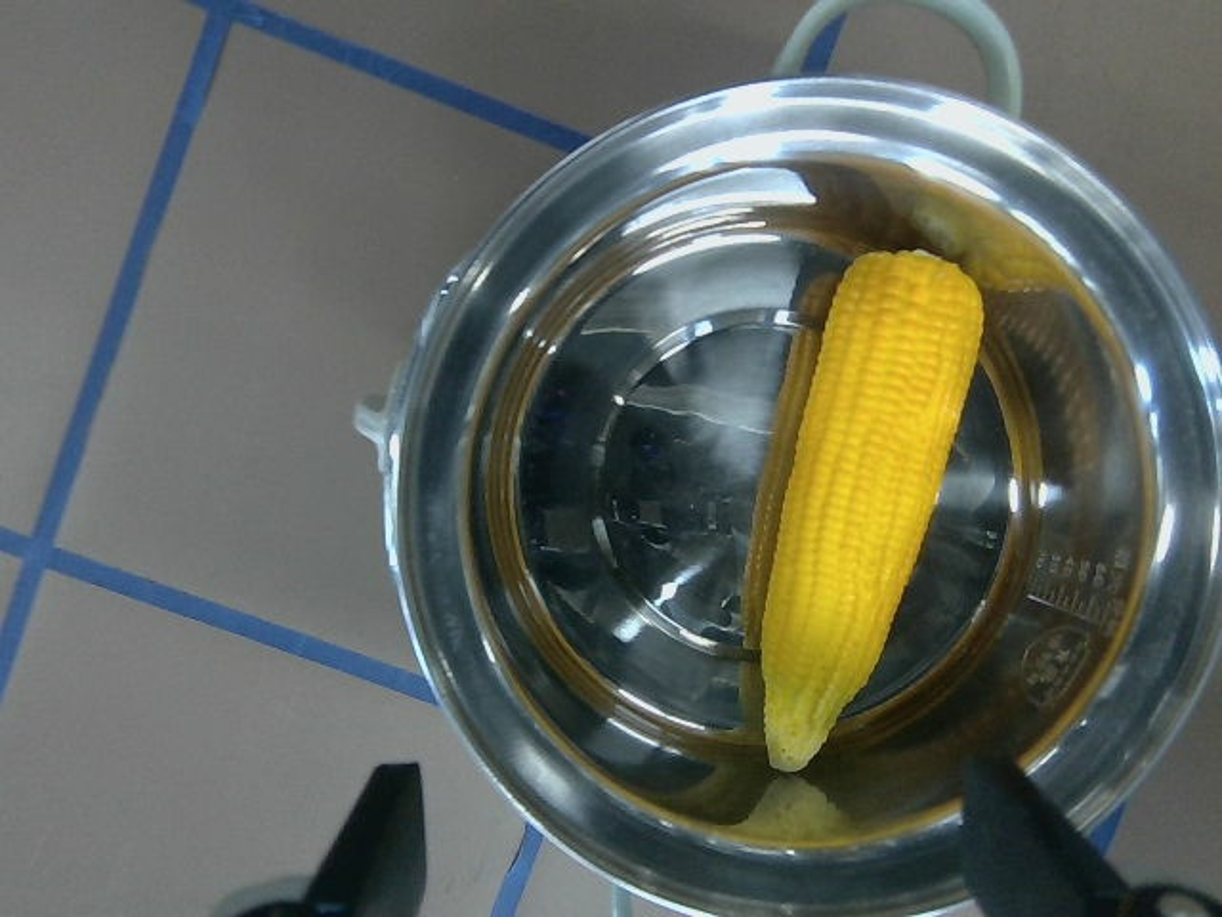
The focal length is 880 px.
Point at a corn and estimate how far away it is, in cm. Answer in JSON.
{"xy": [902, 339], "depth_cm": 28.4}
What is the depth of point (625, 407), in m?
0.334
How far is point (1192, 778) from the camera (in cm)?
39.2
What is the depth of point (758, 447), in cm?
33.9
